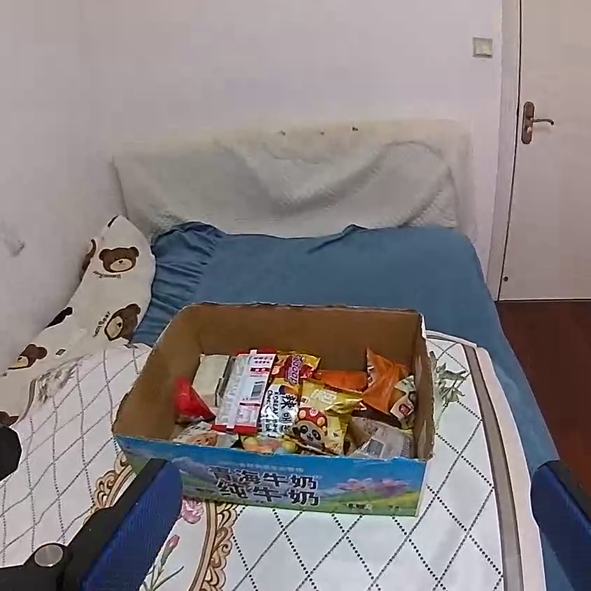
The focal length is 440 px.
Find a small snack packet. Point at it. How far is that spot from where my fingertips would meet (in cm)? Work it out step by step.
Where the fingertips would meet: at (359, 461), depth: about 12.9 cm
Small snack packet: at (324, 413), depth: about 50.1 cm
Forward = object depth - fingertip depth = 50.1 - 12.9 = 37.2 cm
Right of the fingertips: about -3.7 cm
Down from the fingertips: about 4.7 cm
Total distance = sqrt(forward^2 + right^2 + down^2) = sqrt(37.2^2 + (-3.7)^2 + 4.7^2) = 37.7 cm
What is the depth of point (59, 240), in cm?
136.4
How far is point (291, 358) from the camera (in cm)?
62.3
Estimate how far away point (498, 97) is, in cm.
153.0
